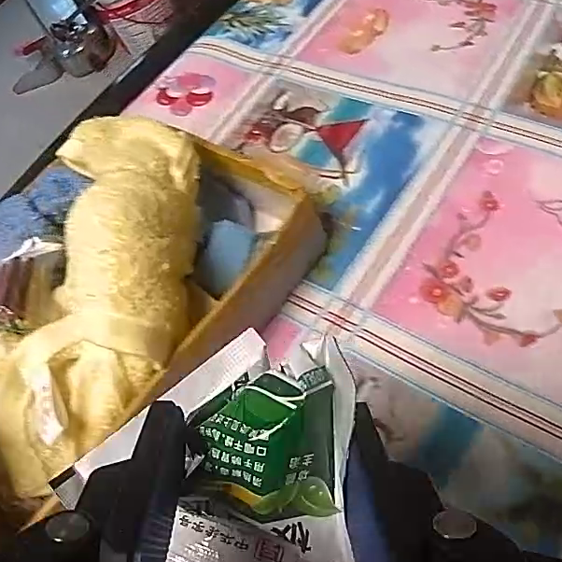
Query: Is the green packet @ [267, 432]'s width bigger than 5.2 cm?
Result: no
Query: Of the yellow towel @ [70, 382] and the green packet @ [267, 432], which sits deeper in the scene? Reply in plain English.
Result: The yellow towel, I'd say.
